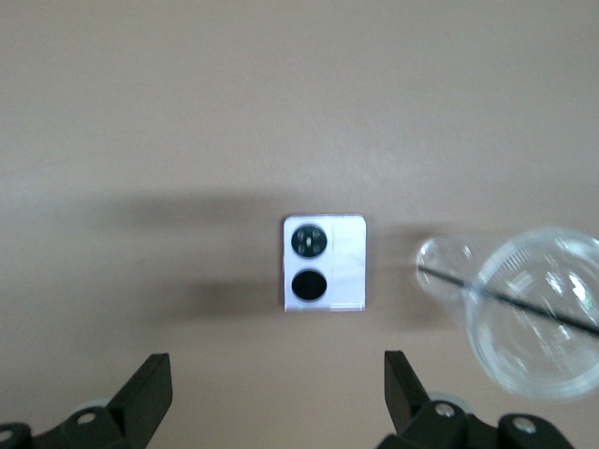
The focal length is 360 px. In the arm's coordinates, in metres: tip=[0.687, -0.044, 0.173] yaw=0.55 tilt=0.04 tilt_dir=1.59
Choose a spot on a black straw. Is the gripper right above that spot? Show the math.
Black straw: pixel (496, 295)
Going straight down, the gripper lands at: (284, 277)
Error right in the picture ≈ 0.123 m
Error up in the picture ≈ 0.016 m (as if seen from straight overhead; perspective puts the point's pixel below the landing spot)
Picture right, in the arm's axes = (cos(yaw), sin(yaw)) = (cos(0.55), sin(0.55)) = (0.853, 0.523)
Picture up, in the arm's axes = (-sin(yaw), cos(yaw)) = (-0.523, 0.853)
Move = error right × picture right + error up × picture up = 0.123 × (0.853, 0.523) + 0.016 × (-0.523, 0.853) = (0.097, 0.078) m
Target = tip + move = (0.687, -0.044) + (0.097, 0.078) = (0.784, 0.034) m
Length of the move = √(0.097² + 0.078²) = 0.124 m
Lined up (within 0.02 m)? 0.124 ≥ 0.02, so no
